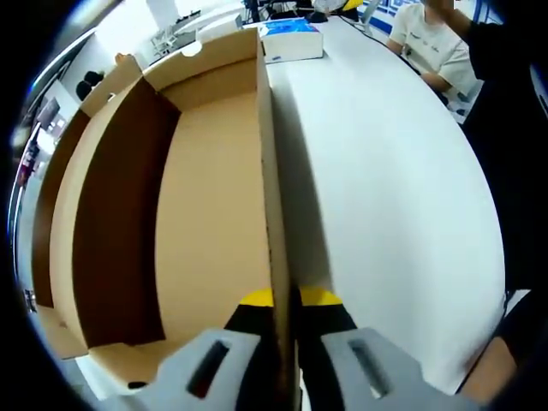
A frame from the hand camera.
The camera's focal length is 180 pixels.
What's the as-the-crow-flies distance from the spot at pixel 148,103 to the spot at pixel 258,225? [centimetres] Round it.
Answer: 21cm
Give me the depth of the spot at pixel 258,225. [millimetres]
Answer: 138mm
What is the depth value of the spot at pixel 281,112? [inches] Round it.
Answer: 7in
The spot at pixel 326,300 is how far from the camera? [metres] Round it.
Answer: 0.08m
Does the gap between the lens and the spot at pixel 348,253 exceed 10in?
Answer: No
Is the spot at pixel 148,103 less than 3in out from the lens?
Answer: No
